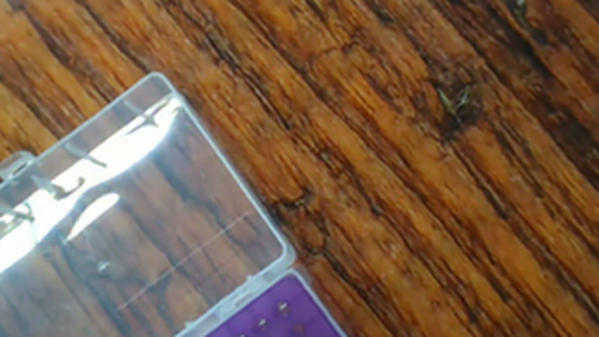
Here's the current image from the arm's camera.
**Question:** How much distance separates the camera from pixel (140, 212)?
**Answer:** 32.7cm

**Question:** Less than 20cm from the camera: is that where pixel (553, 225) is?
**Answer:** nope

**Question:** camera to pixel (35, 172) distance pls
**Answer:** 32.3cm

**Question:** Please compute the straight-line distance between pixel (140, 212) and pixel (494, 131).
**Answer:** 14.2cm

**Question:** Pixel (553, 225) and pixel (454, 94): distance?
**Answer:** 6.4cm

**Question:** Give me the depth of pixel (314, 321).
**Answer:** 27.8cm

